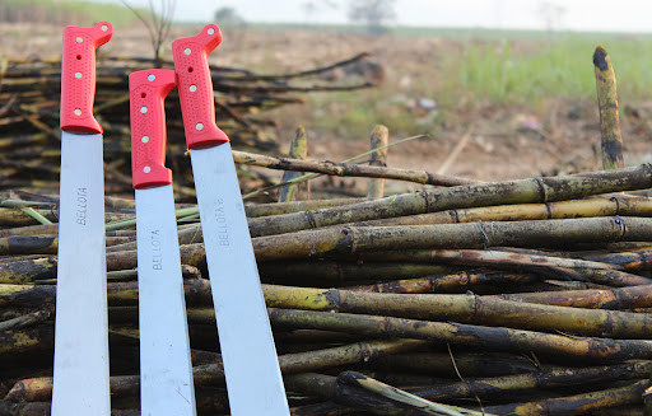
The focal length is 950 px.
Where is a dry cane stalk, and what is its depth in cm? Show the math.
Position in the image: (348, 168)
Edge pixels: (233, 158), (475, 181)
Span in the image = sqrt((475 - 233)^2 + (181 - 158)^2) = 243 px
True span: about 32.9 cm
Depth = focal length * true span / span in the image = 950 * 32.9 / 243 = 128.6 cm
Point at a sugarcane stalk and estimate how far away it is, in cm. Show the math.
Position in the image: (215, 370)
Edge pixels: (5, 397), (425, 344)
Span in the image = sqrt((425 - 5)^2 + (397 - 344)^2) = 423 px
True span: about 48.2 cm
Depth = focal length * true span / span in the image = 950 * 48.2 / 423 = 108.3 cm
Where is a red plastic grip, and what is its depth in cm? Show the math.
Position in the image: (198, 87)
Edge pixels: (194, 36), (200, 146)
Span in the image = sqrt((200 - 194)^2 + (146 - 36)^2) = 110 px
True span: about 14.1 cm
Depth = focal length * true span / span in the image = 950 * 14.1 / 110 = 121.8 cm
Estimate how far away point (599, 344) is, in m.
1.09
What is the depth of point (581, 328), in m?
1.11
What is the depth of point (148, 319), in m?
1.07
